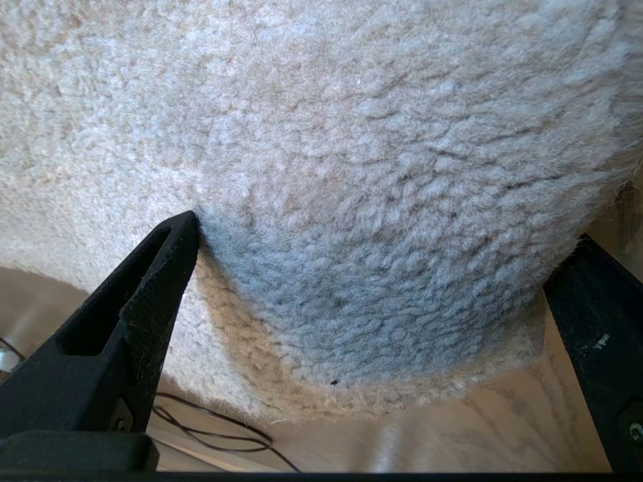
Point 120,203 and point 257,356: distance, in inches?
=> 3.3 in
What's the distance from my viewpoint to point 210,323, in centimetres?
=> 18.3 cm
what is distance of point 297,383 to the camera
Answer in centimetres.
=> 18.6 cm
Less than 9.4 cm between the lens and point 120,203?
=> Nope
